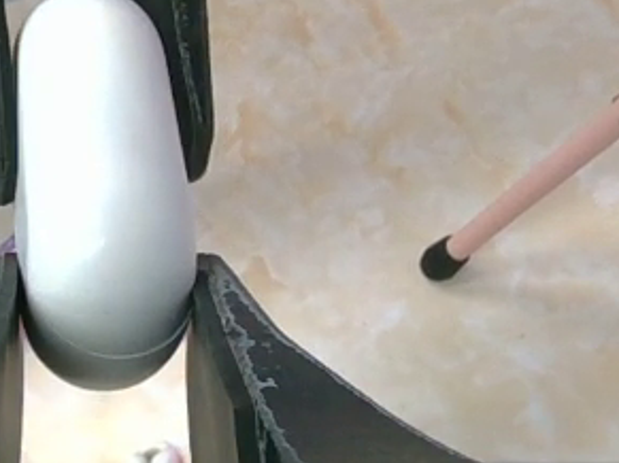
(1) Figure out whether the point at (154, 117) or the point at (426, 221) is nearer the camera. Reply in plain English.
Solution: Weighing the point at (426, 221) against the point at (154, 117) for camera distance, the nearer is the point at (154, 117).
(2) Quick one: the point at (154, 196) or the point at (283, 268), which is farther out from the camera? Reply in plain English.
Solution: Of the pair the point at (283, 268) and the point at (154, 196), the one farther out is the point at (283, 268).
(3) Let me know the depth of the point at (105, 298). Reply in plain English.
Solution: The image puts the point at (105, 298) at a depth of 116 mm.
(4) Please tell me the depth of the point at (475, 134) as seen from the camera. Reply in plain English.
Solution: The camera's distance to the point at (475, 134) comes out to 589 mm.
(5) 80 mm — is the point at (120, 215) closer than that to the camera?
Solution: no
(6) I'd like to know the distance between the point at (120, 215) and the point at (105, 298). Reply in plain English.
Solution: The 3D distance between the point at (120, 215) and the point at (105, 298) comes to 11 mm.
